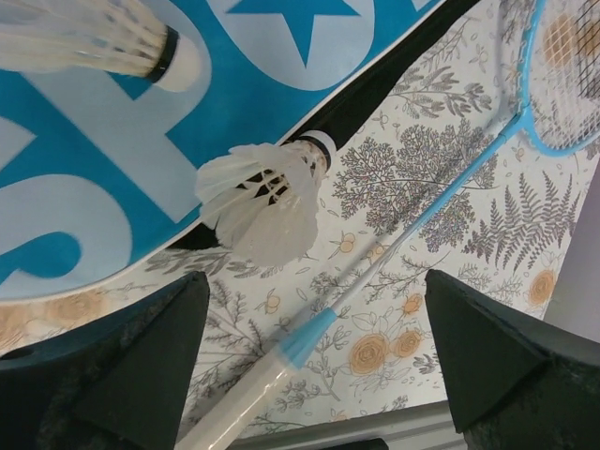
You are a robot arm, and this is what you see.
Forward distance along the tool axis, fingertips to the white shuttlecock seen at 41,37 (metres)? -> Approximately 0.062 m.
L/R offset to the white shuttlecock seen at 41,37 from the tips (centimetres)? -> That's 9.7 cm left.
